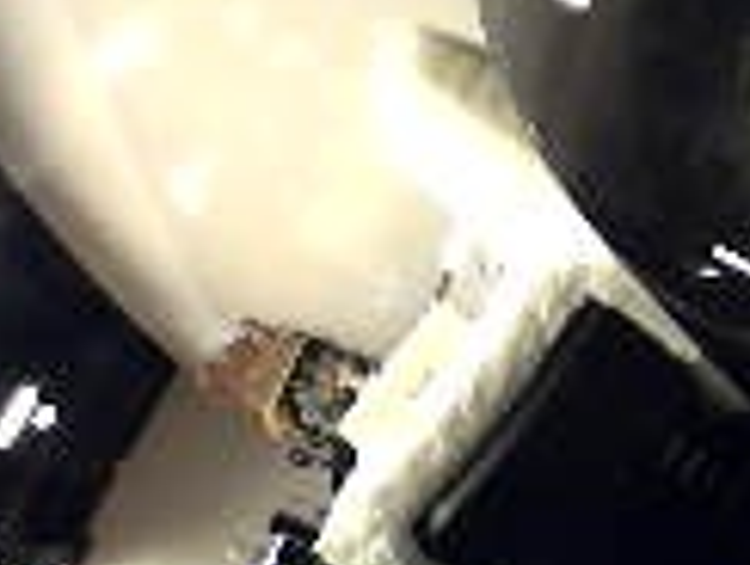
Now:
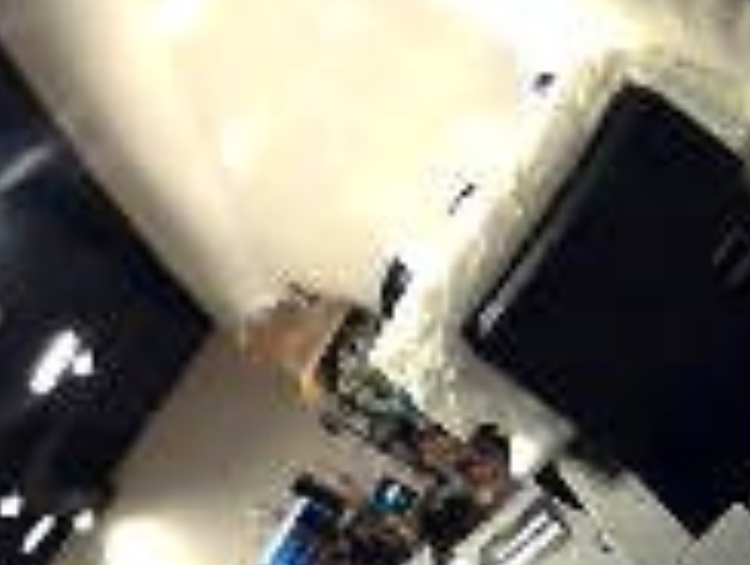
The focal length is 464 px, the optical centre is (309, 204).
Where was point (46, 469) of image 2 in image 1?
[17, 523]
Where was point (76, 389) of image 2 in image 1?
[40, 442]
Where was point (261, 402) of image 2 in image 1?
[227, 441]
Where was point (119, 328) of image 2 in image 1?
[80, 376]
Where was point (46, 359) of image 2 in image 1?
[7, 411]
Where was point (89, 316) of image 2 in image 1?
[46, 365]
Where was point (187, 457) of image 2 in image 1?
[158, 505]
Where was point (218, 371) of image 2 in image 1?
[182, 413]
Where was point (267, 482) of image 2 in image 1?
[242, 525]
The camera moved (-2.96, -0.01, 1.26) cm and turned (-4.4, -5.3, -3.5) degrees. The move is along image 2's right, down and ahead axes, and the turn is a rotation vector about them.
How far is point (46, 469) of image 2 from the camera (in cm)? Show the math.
Match in image 1: (17, 523)
Lens distortion: too large to triangulate
Depth ≈ 441.1 cm
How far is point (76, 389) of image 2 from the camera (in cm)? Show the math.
Match in image 1: (40, 442)
Lens distortion: too large to triangulate
Depth ≈ 460.7 cm
